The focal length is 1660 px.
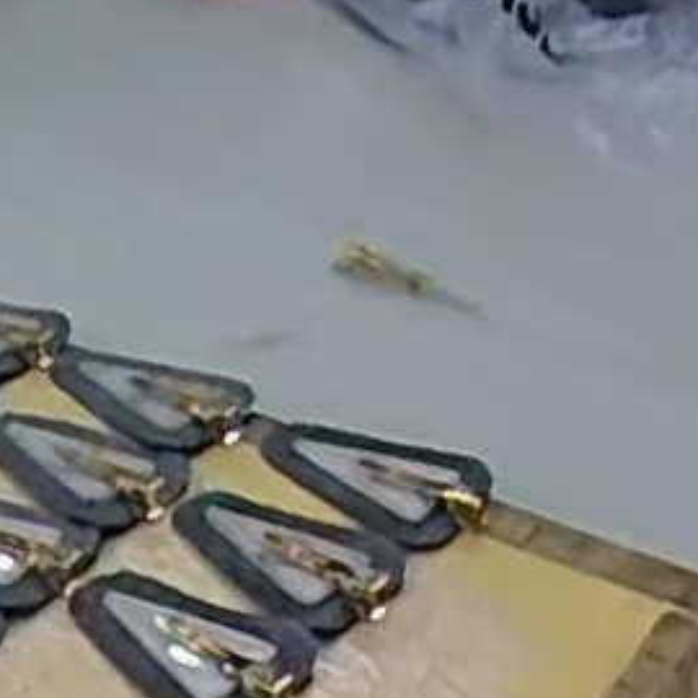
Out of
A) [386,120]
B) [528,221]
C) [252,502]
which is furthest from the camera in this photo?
[386,120]

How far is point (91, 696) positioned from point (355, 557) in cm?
8.2

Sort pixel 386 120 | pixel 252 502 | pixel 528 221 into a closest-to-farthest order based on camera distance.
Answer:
pixel 252 502, pixel 528 221, pixel 386 120

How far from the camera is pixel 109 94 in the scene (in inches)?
29.99

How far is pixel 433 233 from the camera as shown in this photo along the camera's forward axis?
62.1cm

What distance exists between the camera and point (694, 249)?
0.626 m

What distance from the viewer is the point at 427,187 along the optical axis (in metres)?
0.659

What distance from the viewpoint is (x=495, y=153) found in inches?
26.35

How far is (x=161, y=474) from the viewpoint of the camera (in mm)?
464

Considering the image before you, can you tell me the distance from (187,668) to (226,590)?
3.3 centimetres

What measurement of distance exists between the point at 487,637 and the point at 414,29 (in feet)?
1.342

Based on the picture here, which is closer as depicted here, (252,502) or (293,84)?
(252,502)

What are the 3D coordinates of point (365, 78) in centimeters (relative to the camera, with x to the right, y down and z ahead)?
(0.7, -12.1, 74.7)

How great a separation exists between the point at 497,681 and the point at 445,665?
0.55 inches

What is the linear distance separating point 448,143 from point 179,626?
1.067 ft

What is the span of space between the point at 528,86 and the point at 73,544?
364 mm

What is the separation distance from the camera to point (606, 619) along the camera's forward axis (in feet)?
1.420

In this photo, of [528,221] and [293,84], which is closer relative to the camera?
[528,221]

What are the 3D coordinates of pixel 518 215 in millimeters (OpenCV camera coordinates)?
(65, -51, 636)

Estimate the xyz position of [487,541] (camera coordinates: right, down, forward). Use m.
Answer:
(0.038, 0.053, 0.456)

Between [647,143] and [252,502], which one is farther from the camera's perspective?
[647,143]

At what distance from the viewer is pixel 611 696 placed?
0.411 metres

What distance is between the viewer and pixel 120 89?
2.515 feet
